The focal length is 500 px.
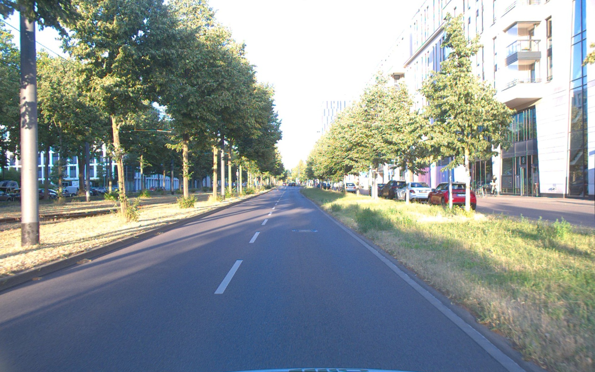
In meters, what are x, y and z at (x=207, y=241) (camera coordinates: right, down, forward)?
(-2.54, 1.50, 13.36)

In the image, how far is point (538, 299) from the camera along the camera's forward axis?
583cm

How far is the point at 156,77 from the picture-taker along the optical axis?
58.7ft

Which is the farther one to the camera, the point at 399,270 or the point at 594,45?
the point at 399,270

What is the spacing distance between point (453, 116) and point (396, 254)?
27.4 feet

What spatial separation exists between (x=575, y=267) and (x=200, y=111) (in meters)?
20.5

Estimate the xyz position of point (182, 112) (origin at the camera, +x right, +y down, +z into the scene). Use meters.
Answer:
(-5.82, -3.29, 24.38)

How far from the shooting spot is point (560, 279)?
21.7 feet

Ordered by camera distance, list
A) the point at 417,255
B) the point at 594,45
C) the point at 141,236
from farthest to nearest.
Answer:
the point at 141,236 → the point at 417,255 → the point at 594,45

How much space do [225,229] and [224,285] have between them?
974 cm

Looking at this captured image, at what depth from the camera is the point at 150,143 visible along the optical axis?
58494 mm

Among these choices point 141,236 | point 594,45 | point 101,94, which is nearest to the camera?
point 594,45

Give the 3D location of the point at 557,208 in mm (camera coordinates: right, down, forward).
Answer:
(12936, 1243, 25369)

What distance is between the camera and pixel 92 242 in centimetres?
1159

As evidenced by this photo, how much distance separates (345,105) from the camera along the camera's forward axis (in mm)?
47356

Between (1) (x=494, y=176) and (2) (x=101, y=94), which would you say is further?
(1) (x=494, y=176)

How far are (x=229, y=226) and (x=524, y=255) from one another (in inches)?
466

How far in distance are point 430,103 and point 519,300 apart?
13.3 m

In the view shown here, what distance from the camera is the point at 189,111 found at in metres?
24.4

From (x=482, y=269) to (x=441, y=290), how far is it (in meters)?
1.15

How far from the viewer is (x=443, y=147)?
16838 millimetres

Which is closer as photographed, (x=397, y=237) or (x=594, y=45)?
(x=594, y=45)

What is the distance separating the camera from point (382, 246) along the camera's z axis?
1175cm
